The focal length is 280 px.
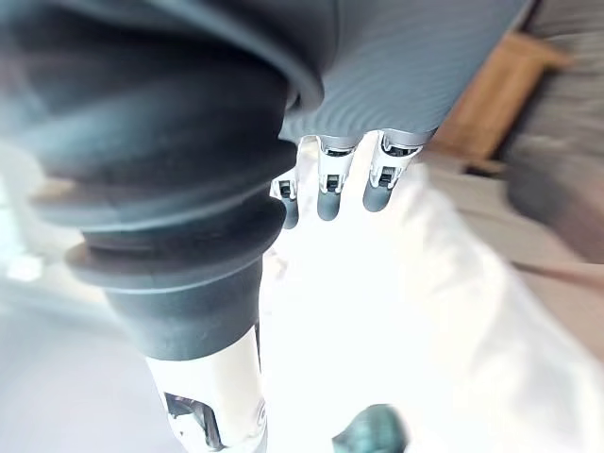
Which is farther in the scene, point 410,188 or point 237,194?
point 410,188

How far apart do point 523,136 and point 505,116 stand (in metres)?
0.09

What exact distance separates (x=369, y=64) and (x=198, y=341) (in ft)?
0.27

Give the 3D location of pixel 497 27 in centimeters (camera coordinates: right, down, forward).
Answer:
(4.9, -5.1, 6.8)

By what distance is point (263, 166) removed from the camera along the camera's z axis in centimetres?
6.3

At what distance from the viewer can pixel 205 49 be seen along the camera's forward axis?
48 mm

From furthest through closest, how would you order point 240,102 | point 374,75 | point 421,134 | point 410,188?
point 410,188, point 421,134, point 374,75, point 240,102

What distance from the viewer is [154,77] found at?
0.05 meters

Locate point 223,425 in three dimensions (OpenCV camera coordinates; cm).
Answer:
(-2.2, 5.7, 8.8)

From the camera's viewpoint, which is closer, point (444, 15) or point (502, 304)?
point (444, 15)

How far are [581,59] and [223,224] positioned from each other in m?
1.28

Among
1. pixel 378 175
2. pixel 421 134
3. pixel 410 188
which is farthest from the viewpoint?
pixel 410 188

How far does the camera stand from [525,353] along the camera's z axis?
23.1 centimetres

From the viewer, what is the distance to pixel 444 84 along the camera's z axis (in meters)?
0.08

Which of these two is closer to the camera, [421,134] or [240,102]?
[240,102]

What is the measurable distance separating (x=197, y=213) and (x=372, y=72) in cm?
5.6

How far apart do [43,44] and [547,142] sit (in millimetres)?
1225

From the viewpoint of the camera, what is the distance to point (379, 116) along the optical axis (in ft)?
0.29

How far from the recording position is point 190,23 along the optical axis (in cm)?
4.5

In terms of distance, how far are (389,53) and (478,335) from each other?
276 mm

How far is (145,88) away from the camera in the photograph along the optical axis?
4.6cm

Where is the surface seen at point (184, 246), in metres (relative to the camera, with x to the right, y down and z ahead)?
(-0.024, 0.002, 0.062)

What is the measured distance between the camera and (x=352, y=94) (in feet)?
0.26
